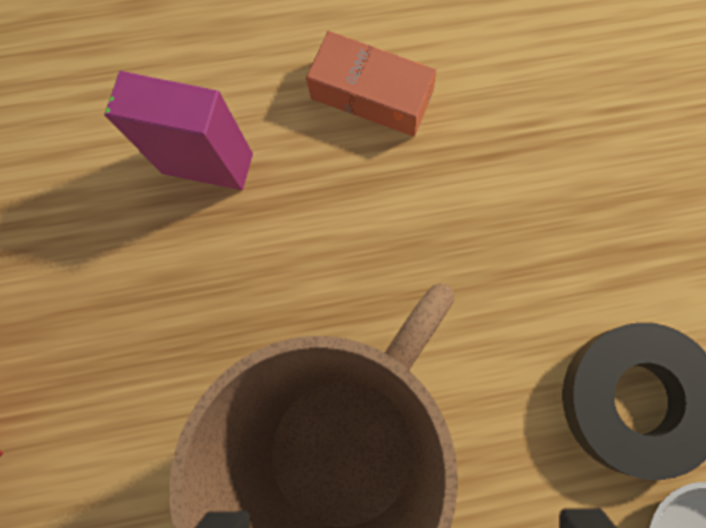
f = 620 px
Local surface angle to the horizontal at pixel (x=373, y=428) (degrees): 0
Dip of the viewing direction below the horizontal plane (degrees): 77
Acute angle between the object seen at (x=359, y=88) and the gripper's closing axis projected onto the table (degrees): 21
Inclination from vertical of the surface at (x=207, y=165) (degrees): 0
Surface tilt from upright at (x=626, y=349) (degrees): 90
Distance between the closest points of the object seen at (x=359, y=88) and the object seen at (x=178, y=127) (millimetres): 41
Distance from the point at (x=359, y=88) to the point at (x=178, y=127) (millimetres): 91
